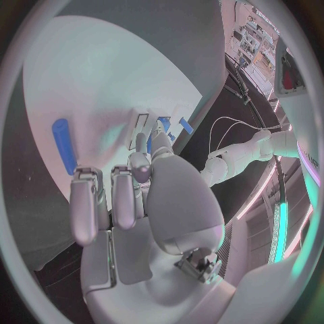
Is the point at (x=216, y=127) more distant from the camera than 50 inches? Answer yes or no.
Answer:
No.
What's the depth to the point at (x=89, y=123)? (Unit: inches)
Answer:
About 3 inches.
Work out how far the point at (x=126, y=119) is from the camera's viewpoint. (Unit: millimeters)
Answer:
About 111 millimeters.
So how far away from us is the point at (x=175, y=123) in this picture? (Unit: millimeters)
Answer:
About 242 millimeters.
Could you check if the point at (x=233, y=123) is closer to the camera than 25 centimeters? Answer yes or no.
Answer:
No.
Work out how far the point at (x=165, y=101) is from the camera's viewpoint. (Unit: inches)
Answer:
About 6 inches.
